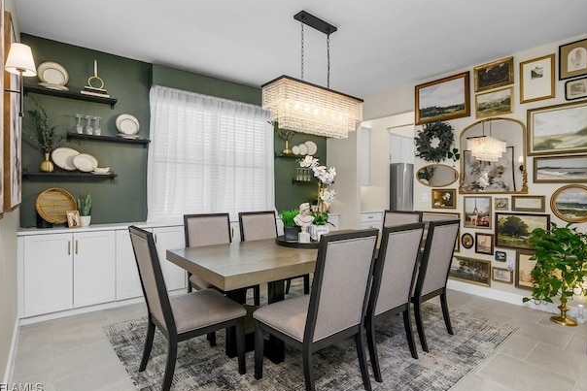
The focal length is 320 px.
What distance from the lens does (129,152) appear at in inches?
149

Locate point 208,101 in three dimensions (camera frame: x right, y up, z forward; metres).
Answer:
(-1.13, 1.25, 4.24)

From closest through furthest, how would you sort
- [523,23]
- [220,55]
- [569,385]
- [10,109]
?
1. [10,109]
2. [569,385]
3. [523,23]
4. [220,55]

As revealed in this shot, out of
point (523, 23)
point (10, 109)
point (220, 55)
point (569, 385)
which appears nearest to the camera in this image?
point (10, 109)

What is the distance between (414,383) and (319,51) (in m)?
3.19

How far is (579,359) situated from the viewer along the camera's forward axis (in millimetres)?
2449

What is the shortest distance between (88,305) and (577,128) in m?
5.16

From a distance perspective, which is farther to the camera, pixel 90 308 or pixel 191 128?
pixel 191 128

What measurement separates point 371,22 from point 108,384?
3476 millimetres

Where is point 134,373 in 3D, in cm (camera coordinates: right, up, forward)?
(-107, -119, 215)

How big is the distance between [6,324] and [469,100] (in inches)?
195

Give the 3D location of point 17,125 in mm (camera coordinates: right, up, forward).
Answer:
(-2062, 524, 2367)

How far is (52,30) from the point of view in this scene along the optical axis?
3.07m

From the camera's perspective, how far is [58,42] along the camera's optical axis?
3313mm

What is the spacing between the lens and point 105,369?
7.24 ft

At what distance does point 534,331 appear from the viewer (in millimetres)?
2941

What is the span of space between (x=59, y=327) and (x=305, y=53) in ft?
11.9

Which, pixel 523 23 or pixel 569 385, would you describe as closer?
pixel 569 385

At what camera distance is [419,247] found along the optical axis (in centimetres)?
235

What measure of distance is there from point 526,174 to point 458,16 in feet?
6.24

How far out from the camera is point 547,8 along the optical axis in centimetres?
275

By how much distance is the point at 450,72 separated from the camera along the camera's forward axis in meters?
4.20

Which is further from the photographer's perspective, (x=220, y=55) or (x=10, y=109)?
(x=220, y=55)
